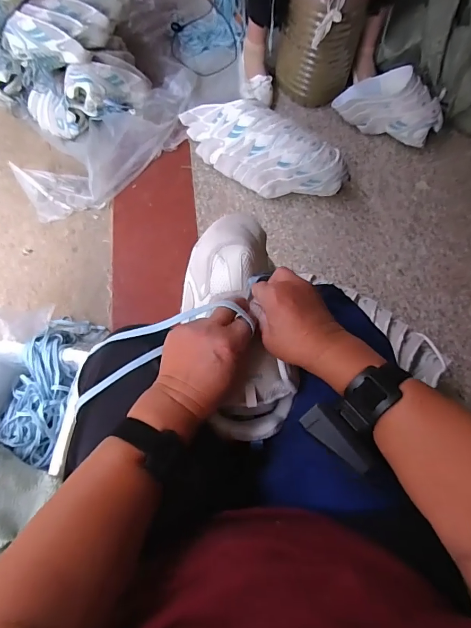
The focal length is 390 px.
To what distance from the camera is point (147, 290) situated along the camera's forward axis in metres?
0.937

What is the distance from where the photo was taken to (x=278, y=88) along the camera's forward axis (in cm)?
119.9

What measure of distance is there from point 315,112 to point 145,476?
115.1 cm

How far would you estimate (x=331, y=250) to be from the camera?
989 mm

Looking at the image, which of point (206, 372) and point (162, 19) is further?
point (162, 19)

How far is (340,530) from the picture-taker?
0.339m

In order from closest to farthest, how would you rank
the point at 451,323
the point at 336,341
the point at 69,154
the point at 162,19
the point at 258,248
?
the point at 336,341, the point at 258,248, the point at 451,323, the point at 69,154, the point at 162,19

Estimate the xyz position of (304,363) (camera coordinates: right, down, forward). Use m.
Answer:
(0.063, 0.046, 0.361)

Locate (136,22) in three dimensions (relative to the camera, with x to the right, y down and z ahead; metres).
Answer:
(-0.314, -0.920, 1.243)

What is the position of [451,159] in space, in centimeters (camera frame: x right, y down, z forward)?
(61.7, -44.0, 112.3)

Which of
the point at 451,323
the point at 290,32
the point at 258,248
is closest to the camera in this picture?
the point at 258,248

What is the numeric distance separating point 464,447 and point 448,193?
99.6 centimetres

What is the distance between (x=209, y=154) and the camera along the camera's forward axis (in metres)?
1.035

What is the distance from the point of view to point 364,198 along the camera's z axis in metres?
1.058

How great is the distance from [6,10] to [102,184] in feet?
1.361

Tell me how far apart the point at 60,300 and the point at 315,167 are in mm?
690

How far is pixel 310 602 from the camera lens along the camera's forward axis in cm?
26.5

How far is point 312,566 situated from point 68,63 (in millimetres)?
1152

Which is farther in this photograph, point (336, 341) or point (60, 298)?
point (60, 298)

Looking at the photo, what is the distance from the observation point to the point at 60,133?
3.557 ft

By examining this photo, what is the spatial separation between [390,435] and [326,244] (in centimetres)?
74.2

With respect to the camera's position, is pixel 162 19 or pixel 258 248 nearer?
pixel 258 248

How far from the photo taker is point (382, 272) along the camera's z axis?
966 millimetres
